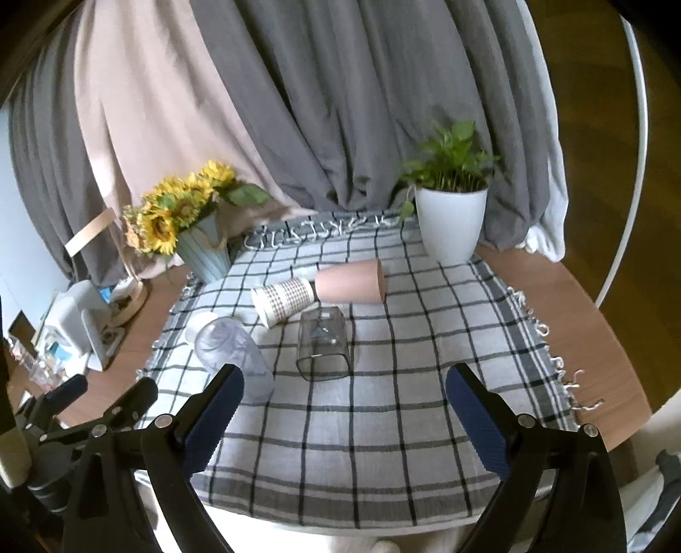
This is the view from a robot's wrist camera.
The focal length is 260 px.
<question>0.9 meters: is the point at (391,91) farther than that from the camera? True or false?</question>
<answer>false</answer>
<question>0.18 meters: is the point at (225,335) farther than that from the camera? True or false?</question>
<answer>true</answer>
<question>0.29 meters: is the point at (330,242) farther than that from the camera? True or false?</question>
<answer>true</answer>
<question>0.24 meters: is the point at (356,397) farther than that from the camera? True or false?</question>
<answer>true</answer>
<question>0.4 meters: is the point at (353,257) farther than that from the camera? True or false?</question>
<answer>true</answer>
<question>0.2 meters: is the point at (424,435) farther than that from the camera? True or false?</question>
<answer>true</answer>
